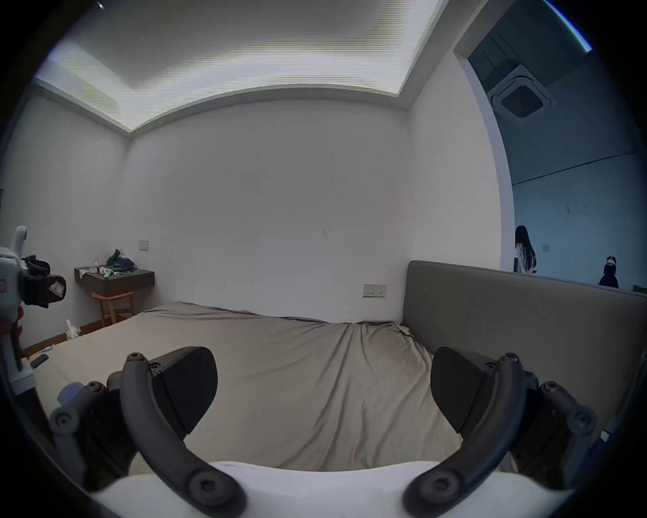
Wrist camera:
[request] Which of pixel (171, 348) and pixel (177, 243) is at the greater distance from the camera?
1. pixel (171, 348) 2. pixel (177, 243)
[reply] 2.
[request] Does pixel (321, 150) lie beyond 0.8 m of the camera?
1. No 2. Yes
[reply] 2.
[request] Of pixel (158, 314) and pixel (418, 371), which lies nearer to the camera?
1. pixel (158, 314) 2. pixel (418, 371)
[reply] 2.
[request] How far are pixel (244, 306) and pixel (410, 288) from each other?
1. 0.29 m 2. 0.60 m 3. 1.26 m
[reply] 3.
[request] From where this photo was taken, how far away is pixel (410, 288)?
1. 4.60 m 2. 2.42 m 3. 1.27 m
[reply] 3.
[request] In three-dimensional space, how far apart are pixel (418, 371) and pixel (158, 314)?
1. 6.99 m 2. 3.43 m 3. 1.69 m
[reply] 3.
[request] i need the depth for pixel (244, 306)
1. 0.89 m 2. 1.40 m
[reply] 2.
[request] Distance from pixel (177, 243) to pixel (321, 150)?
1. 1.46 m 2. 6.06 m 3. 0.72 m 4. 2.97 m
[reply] 1.
